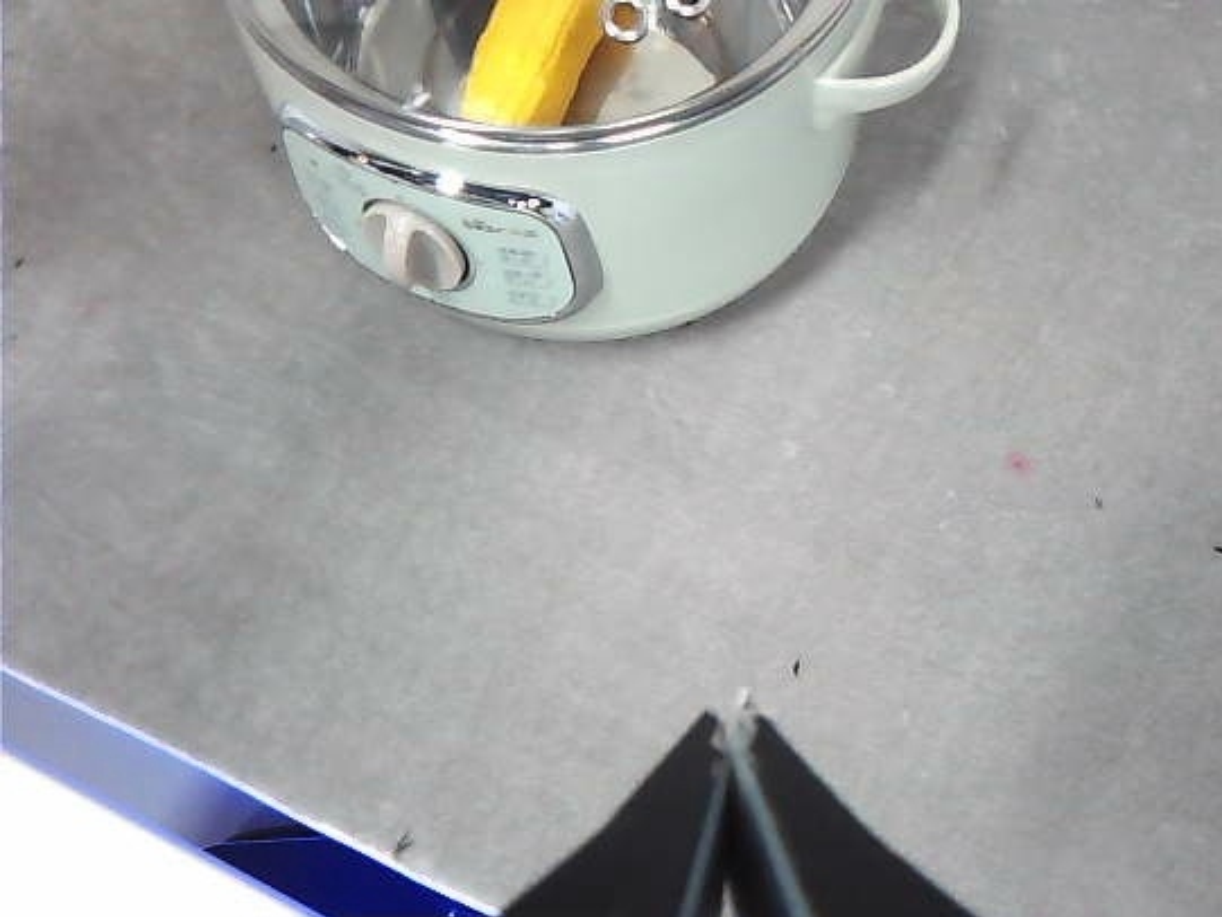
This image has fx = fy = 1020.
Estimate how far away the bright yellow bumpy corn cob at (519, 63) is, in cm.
42.4
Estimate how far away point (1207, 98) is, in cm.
51.1
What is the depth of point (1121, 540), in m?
0.431
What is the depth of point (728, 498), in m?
0.433
